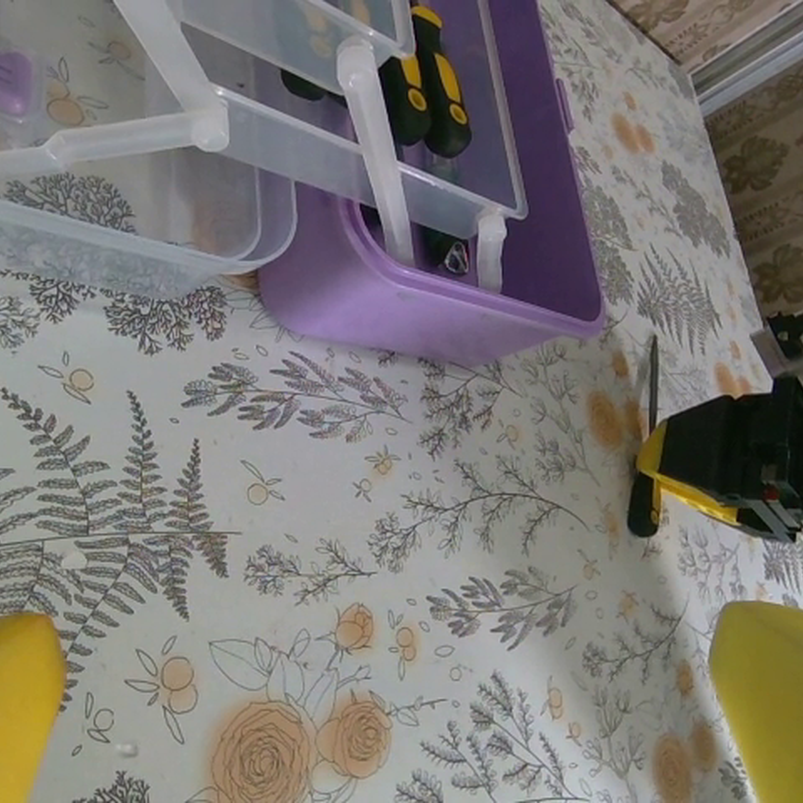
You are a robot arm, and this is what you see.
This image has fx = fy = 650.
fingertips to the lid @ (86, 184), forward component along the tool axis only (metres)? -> 0.174 m
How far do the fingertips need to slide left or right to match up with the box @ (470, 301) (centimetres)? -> Right by 3.3 cm
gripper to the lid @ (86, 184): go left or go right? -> Left
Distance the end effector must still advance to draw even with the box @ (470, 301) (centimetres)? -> 16.3 cm
